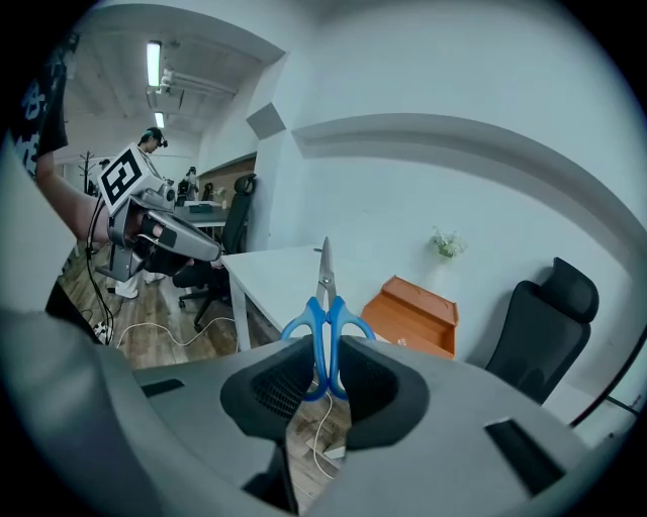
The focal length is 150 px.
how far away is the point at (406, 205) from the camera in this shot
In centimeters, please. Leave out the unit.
61.6

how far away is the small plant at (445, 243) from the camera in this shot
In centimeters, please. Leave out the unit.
46.0

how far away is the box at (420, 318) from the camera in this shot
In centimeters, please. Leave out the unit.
38.5

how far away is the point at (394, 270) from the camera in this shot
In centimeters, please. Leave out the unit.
70.3

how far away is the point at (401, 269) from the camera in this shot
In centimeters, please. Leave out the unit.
68.1

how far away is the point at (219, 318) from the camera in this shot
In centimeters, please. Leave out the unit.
101.2

